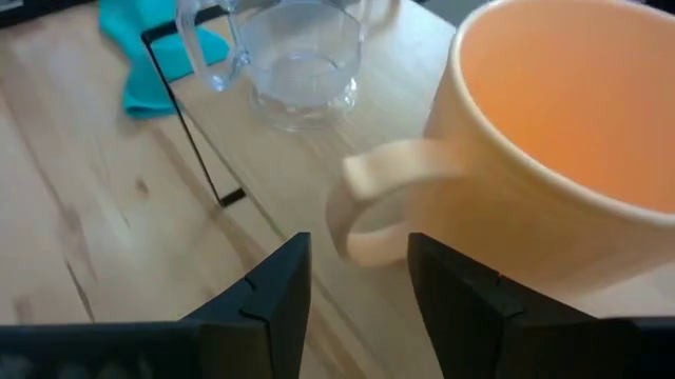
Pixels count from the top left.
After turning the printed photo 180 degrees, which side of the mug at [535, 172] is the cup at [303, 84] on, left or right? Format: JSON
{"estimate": "right"}
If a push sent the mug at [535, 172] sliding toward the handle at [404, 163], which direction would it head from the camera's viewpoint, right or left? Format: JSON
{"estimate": "left"}
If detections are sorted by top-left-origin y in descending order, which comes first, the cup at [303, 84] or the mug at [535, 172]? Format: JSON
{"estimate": "the mug"}
